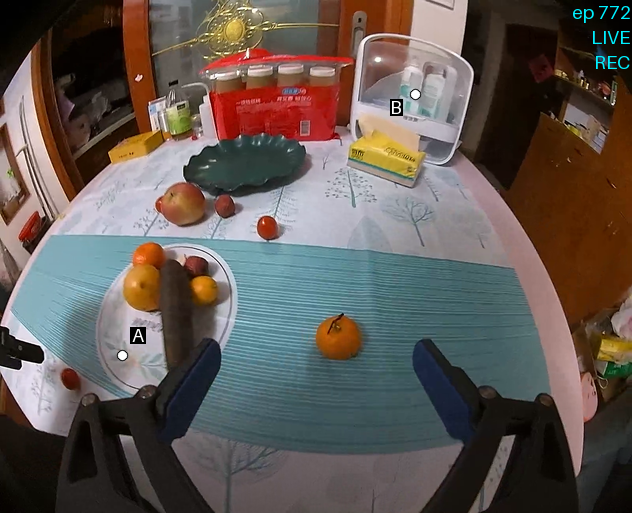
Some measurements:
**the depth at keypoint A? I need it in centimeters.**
19.4 centimetres.

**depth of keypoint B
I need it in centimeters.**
40.0 centimetres.

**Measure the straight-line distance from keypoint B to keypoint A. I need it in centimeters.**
69.1 centimetres.

